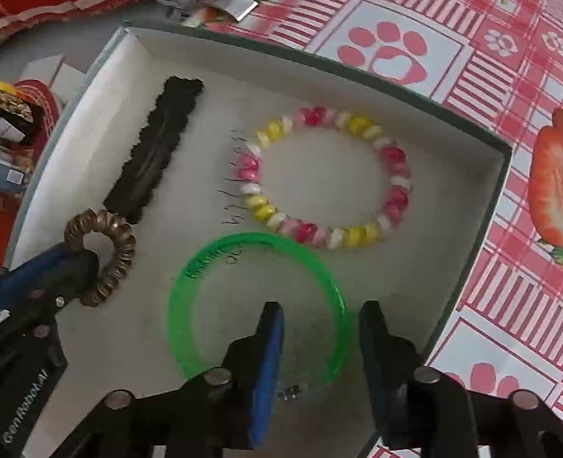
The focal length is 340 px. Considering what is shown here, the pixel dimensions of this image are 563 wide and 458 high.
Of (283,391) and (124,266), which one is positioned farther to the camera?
(124,266)

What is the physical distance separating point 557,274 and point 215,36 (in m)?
0.193

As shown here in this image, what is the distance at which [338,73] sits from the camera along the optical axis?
12.1cm

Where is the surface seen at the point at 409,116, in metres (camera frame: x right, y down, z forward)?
(0.048, -0.043, 0.117)

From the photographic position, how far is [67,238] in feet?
0.488

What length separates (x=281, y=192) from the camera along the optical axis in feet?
0.478

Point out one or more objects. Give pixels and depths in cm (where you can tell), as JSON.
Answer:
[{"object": "shallow white tray", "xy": [487, 205]}, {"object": "green bangle", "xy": [197, 271]}, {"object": "black scalloped hair clip", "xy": [154, 148], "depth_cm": 16.2}]

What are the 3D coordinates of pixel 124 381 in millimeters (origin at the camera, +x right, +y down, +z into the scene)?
(-87, 81, 155)

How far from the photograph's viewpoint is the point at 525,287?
4.63 inches

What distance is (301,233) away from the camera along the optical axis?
0.134 meters

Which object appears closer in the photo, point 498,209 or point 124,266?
point 498,209

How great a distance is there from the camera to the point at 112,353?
159 mm

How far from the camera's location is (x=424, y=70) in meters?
0.143

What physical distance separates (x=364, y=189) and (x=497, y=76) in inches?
3.79

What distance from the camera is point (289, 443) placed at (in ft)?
0.421

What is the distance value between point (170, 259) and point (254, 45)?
10.5 centimetres

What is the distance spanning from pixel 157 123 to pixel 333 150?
3.71 inches

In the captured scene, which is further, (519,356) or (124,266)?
(124,266)
